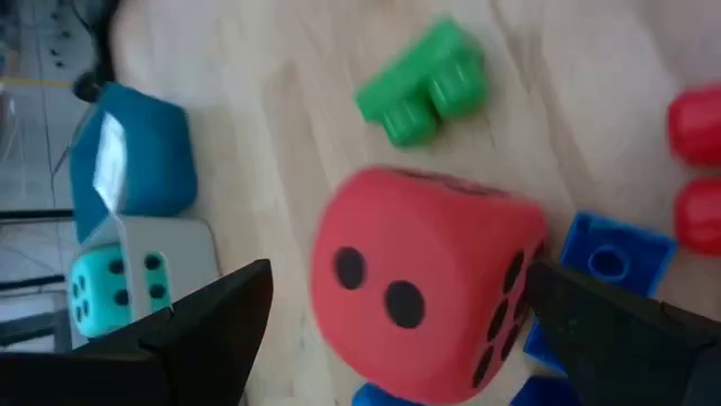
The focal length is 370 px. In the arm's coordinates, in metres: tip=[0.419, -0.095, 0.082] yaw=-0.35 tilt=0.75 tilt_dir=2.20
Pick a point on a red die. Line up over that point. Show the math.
Red die: at (423, 281)
Spot straight below the gripper: (423, 265)
Error right in the image: about 0.000 m
Error up in the image: about -0.005 m
Image right, in the arm's axes = (cos(yaw), sin(yaw)) = (cos(-0.35), sin(-0.35)) = (0.939, -0.343)
Image up, in the arm's axes = (-sin(yaw), cos(yaw)) = (0.343, 0.939)
Move = error right * image right + error up * image up = 0.000 * (0.939, -0.343) + (-0.005) * (0.343, 0.939) = (-0.002, -0.005) m
New position = tip + move = (0.419, -0.095) + (-0.002, -0.005) = (0.417, -0.100) m
Length of the move = sqrt((-0.002)^2 + (-0.005)^2) = 0.005 m
Lined up to begin with (within 0.02 m)? 0.005 < 0.02, so yes
